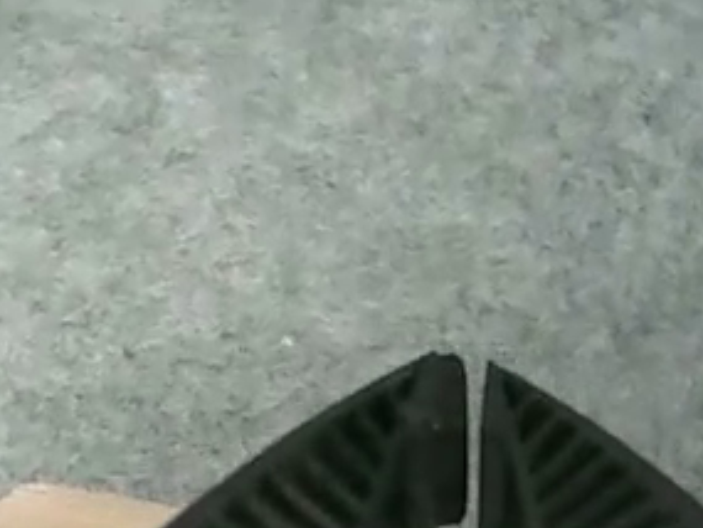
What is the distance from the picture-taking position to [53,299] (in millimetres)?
242

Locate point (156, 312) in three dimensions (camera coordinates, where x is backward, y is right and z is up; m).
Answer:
(-0.240, -0.039, -0.010)

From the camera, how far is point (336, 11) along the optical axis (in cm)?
22.1

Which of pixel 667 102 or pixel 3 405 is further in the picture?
pixel 3 405

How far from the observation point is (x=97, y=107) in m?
0.231

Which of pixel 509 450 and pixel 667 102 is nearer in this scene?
pixel 509 450

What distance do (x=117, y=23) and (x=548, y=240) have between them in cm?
9.5

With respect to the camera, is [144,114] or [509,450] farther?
[144,114]

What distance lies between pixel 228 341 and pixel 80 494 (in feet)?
0.152

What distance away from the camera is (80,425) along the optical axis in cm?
24.8

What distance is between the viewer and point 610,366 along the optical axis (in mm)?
232

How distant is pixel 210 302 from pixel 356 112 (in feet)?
0.163

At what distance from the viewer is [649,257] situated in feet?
0.743

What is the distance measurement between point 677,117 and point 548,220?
34 millimetres

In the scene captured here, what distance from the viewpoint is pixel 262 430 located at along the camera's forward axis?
0.797ft

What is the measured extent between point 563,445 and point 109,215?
141 mm

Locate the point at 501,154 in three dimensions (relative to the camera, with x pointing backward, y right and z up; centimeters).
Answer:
(-22.4, 3.0, 2.2)

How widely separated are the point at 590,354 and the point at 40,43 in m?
0.126

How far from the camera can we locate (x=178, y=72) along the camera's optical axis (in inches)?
8.94

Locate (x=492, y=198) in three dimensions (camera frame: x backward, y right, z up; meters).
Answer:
(-0.227, 0.028, 0.013)

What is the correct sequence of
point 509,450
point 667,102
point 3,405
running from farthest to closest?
point 3,405 > point 667,102 > point 509,450

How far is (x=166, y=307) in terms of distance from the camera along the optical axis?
239 mm

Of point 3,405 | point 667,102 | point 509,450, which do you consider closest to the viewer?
point 509,450
